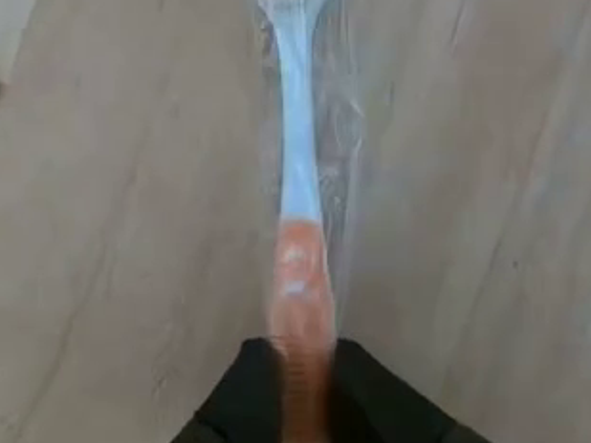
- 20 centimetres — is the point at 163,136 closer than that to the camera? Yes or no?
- Yes
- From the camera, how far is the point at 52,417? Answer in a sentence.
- It's about 10.4 centimetres away.
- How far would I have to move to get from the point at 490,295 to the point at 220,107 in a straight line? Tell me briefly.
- About 5.6 centimetres.
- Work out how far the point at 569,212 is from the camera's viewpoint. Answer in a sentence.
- I'd say 10.8 centimetres.
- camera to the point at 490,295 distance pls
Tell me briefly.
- 10.7 centimetres from the camera.
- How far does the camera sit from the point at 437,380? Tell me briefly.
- Close to 10.6 centimetres.
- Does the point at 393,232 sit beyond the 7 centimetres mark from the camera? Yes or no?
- Yes
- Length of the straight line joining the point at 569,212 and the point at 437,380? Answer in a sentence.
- I'd say 3.6 centimetres.
